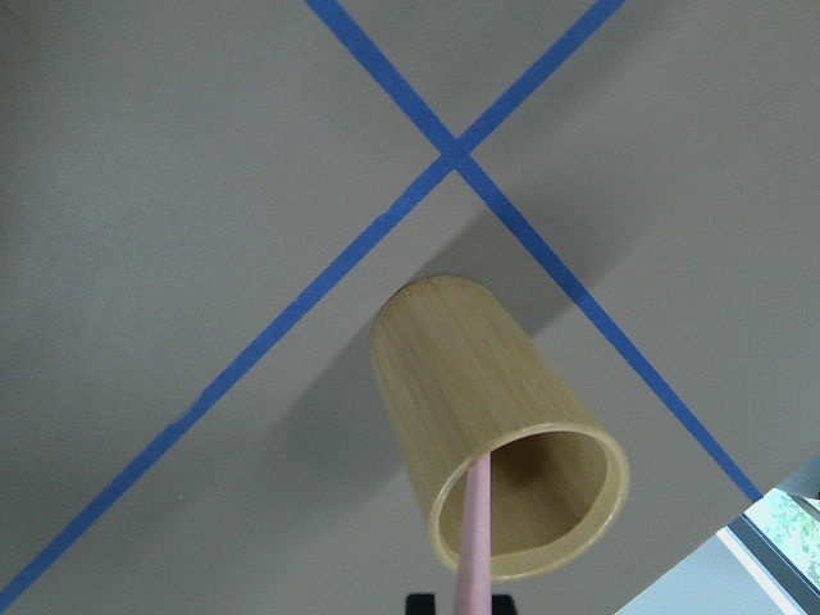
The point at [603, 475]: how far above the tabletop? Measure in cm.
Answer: 11.7
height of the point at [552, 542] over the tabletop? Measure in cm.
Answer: 11.8
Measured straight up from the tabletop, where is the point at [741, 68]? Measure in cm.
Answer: 0.0
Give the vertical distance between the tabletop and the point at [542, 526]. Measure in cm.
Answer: 10.9
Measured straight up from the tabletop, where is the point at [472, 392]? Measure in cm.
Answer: 9.8
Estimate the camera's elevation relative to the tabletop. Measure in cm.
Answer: 27.4
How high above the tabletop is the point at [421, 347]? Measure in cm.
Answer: 5.3
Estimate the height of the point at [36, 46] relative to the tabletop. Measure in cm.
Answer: 0.0
